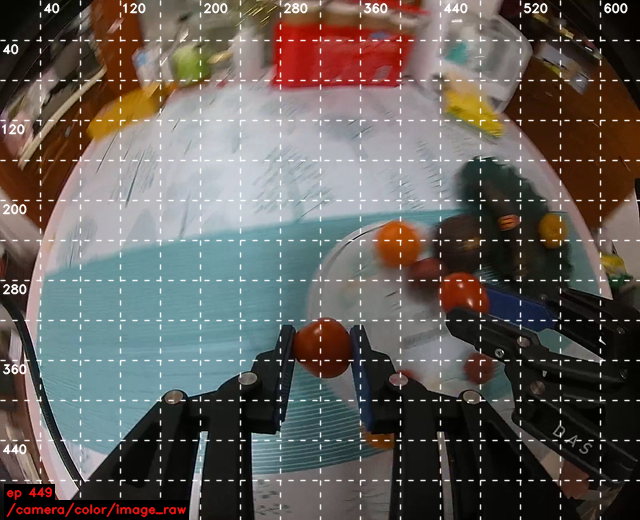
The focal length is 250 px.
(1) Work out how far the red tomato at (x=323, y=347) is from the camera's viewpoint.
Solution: Roughly 10.2 centimeters from the viewpoint.
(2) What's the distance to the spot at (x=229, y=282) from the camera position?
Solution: Approximately 20.9 centimeters.
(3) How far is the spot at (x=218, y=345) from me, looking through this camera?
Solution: It's 18.6 centimeters away.
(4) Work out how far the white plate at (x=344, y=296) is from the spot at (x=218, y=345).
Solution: Approximately 11.5 centimeters.
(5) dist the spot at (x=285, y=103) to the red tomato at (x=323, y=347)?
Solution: Roughly 40.2 centimeters.
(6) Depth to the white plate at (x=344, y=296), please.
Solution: It's 21.2 centimeters away.
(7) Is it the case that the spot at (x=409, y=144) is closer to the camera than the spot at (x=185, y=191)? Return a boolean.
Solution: false
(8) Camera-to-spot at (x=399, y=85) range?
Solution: Close to 42.0 centimeters.
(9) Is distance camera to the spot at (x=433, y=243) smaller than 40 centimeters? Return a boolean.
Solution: true
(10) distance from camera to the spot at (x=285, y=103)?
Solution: I'd estimate 34.3 centimeters.
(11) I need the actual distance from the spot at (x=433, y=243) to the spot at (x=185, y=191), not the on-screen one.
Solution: Approximately 27.8 centimeters.
